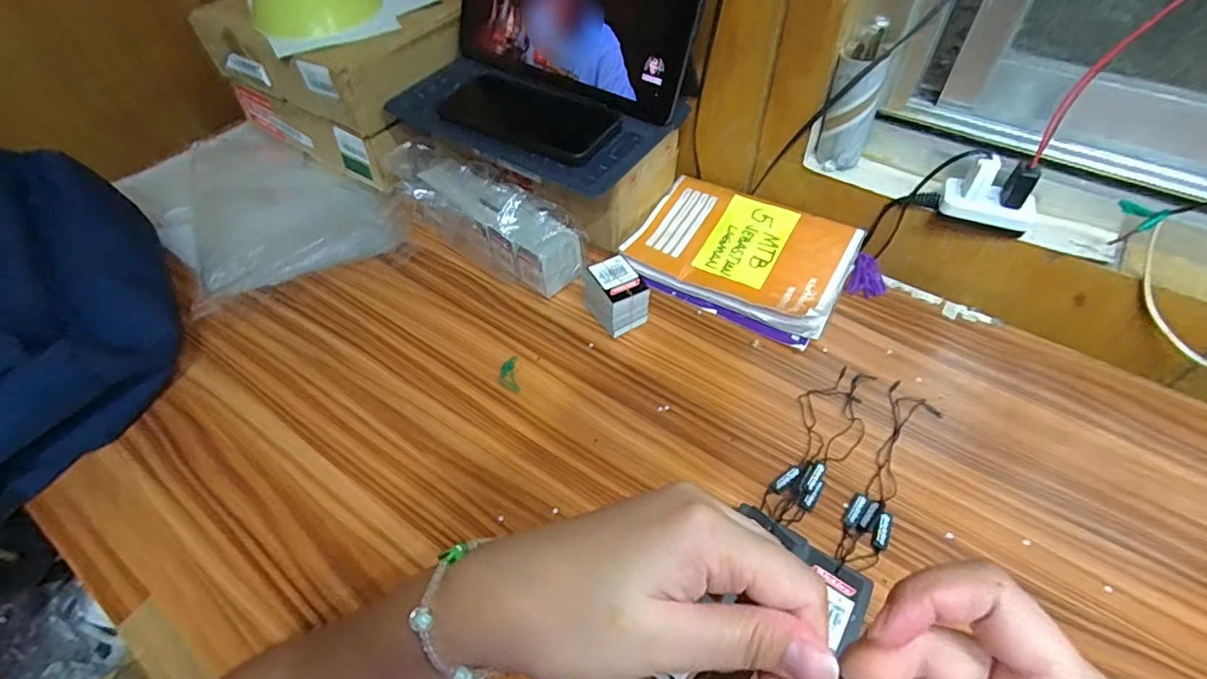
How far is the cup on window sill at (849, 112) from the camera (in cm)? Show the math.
Opposite edges: (863, 60), (831, 171)
Real span ≈ 10.6 cm
Apparent span = √((863 − 831)² + (171 − 60)²) = 116 px
Focal length ≈ 560 px
Distance from the camera = focal length × real span ÷ apparent span = 560 × 10.6 ÷ 116 = 51.2 cm
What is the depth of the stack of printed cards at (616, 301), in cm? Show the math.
Opposite edges: (592, 264), (640, 326)
Real span ≈ 7.2 cm
Apparent span = √((640 − 592)² + (326 − 264)²) = 78 px
Distance from the camera = focal length × real span ÷ apparent span = 560 × 7.2 ÷ 78 = 51.7 cm
